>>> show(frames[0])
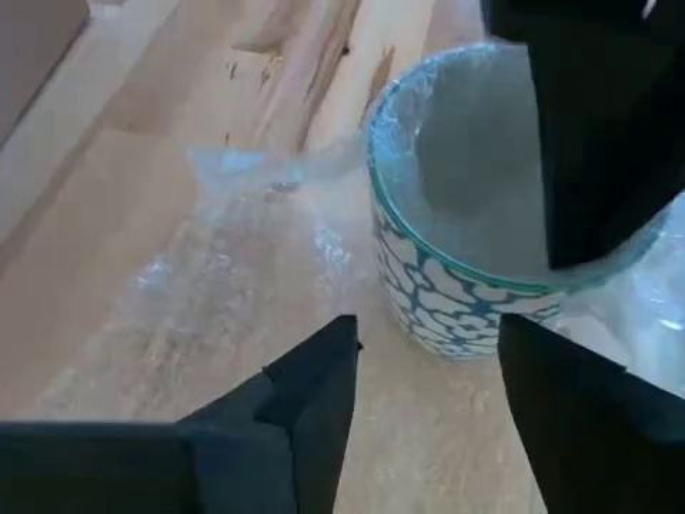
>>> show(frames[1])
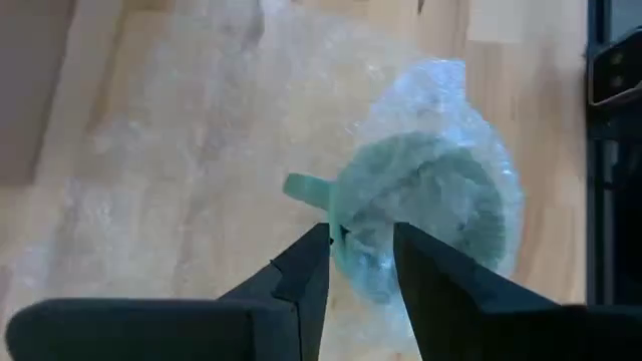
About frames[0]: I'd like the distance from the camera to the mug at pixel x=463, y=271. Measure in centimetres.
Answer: 11.7
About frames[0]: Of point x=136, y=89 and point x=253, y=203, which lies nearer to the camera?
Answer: point x=253, y=203
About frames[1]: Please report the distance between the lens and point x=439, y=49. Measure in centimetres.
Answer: 27.4
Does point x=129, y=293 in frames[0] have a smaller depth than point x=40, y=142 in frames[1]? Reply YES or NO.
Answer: YES
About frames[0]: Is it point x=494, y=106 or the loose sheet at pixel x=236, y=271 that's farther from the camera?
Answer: loose sheet at pixel x=236, y=271
